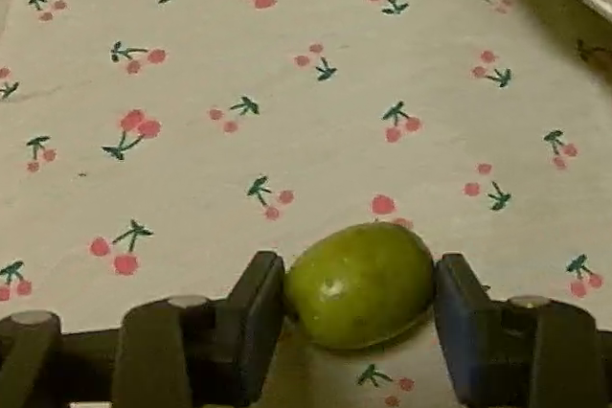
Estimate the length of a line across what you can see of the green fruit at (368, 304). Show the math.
Physical span ≈ 2.7 cm
Edges: (343, 230), (383, 347)
Apparent span = sqrt((383 - 343)^2 + (347 - 230)^2) = 124 px
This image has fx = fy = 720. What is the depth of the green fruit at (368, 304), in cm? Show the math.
Depth = focal length * physical span / apparent span = 720 * 2.7 / 124 = 15.7 cm
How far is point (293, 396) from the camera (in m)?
0.160
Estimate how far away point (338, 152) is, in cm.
20.2
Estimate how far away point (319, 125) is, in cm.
20.7
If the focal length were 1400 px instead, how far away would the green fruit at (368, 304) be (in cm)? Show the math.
Depth = focal length * physical span / apparent span = 1400 * 2.7 / 124 = 30.5 cm
